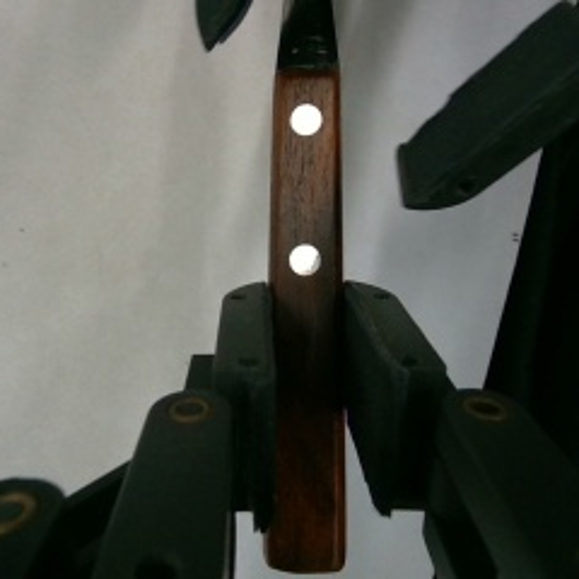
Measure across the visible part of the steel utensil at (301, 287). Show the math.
True size ≈ 1.2 cm
Opposite edges: (271, 287), (341, 287)
Apparent size = 341 - 271 = 70 px
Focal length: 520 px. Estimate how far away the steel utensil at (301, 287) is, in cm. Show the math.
Depth = focal length * true size / apparent size = 520 * 1.2 / 70 = 8.9 cm
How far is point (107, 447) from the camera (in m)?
0.143
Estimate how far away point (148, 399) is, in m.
0.145
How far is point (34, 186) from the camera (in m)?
0.143
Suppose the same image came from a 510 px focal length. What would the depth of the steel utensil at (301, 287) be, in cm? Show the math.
Depth = focal length * true size / apparent size = 510 * 1.2 / 70 = 8.7 cm
